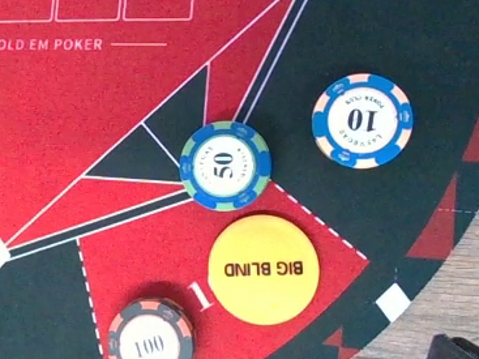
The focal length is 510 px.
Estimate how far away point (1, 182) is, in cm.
26.3
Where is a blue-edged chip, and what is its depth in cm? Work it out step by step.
Location: (363, 116)
Endpoints: (312, 120), (413, 120)
Size in pixels = 413 − 312 = 101 px
Physical size ≈ 4.0 cm
Depth = focal length × physical size / size in pixels = 510 × 4.0 / 101 = 20.2 cm
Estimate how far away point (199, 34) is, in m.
0.246
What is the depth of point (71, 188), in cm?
25.5
